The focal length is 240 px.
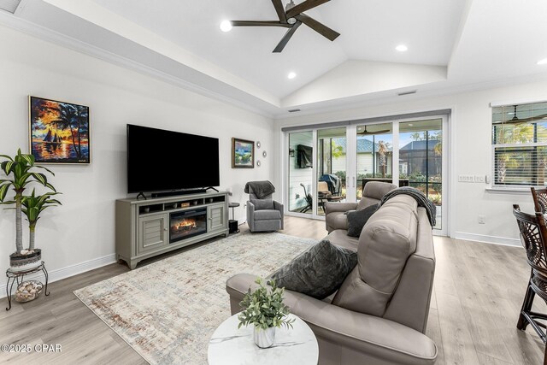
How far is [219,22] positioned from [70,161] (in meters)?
2.46

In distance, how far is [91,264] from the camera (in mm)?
2916

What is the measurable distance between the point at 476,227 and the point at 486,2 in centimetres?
347

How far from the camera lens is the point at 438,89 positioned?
414 cm

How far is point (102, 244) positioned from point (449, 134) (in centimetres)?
577

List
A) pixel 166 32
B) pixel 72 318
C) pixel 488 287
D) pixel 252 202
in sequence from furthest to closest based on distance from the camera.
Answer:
1. pixel 252 202
2. pixel 166 32
3. pixel 488 287
4. pixel 72 318

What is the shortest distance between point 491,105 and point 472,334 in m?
3.84

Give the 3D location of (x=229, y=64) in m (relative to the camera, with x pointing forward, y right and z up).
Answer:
(3.85, -0.72, 1.92)

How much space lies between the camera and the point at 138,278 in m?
2.65

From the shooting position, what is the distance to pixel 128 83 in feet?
10.6

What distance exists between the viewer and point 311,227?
16.3 feet

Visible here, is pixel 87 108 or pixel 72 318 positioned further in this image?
pixel 87 108

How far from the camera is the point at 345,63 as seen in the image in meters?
4.61

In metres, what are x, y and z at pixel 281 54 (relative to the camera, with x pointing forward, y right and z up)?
(3.95, 0.14, 2.14)

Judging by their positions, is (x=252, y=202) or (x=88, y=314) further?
(x=252, y=202)

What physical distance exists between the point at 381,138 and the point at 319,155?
57.6 inches

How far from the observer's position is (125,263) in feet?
10.1

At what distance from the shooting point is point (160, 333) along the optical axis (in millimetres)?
1786

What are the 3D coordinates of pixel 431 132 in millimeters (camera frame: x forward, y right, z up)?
(4504, 3007, 945)

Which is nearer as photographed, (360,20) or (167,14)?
(167,14)

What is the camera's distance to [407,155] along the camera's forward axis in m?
4.71

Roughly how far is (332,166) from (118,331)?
4.89 meters

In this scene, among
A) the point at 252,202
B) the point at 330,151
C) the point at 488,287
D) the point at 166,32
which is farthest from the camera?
the point at 330,151
